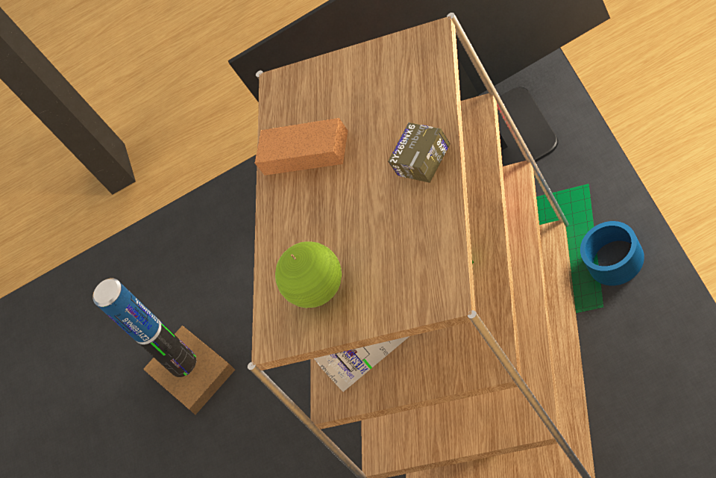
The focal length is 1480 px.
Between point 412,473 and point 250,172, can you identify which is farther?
point 250,172

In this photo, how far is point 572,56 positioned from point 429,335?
1634 millimetres

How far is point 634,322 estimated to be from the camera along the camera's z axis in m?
2.337

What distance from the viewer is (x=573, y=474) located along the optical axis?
2224 mm

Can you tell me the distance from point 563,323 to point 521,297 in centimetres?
18.7

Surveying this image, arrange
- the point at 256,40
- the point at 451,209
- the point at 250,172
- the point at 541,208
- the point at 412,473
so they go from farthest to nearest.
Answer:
the point at 256,40, the point at 250,172, the point at 541,208, the point at 412,473, the point at 451,209

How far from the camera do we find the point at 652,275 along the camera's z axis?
2.369m

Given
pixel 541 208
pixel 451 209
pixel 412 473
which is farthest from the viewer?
pixel 541 208

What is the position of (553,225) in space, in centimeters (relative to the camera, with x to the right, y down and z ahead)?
(32.7, -2.3, 247.6)

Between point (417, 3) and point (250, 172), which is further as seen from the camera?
point (250, 172)

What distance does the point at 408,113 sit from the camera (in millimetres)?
2001

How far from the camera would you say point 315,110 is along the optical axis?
207.3cm

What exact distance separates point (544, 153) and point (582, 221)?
0.530 feet

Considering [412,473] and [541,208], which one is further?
[541,208]

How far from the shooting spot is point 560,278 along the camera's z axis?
2.415m

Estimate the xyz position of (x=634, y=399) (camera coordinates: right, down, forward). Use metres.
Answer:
(0.422, 0.244, 2.267)

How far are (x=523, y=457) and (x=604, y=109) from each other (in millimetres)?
1308

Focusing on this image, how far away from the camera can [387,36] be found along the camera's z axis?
209.3 centimetres

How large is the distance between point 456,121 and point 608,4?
5.561 feet

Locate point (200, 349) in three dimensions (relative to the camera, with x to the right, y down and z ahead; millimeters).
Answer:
(-280, 195, 2632)

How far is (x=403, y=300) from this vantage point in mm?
1841

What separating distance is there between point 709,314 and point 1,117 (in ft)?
8.302

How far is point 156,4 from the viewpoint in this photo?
4.215 m
